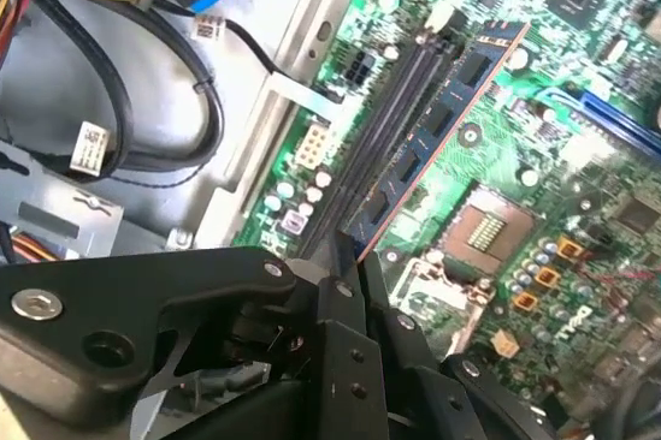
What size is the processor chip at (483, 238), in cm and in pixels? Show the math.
Physical size ≈ 4.0 cm
Endpoints: (466, 264), (508, 201)
Size in pixels = √((508 - 466)² + (264 - 201)²) = 76 px
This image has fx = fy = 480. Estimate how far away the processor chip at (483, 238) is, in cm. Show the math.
Distance = focal length · physical size / size in pixels = 480 · 4.0 / 76 = 25.3 cm
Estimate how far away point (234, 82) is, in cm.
23.7
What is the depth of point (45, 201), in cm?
20.6
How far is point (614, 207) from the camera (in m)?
0.250
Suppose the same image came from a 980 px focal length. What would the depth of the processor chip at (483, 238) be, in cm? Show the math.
Distance = focal length · physical size / size in pixels = 980 · 4.0 / 76 = 51.6 cm
